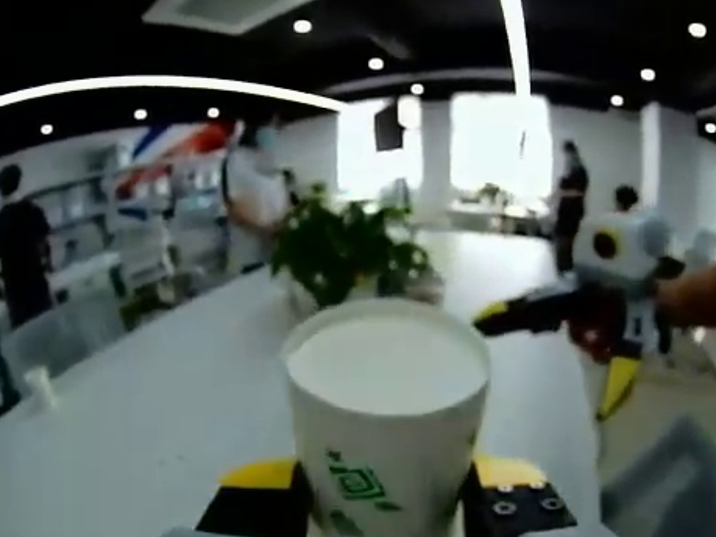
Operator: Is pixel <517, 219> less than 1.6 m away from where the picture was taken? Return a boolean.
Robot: false
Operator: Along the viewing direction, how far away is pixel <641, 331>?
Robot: 0.17 m
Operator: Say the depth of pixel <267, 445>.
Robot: 0.43 m
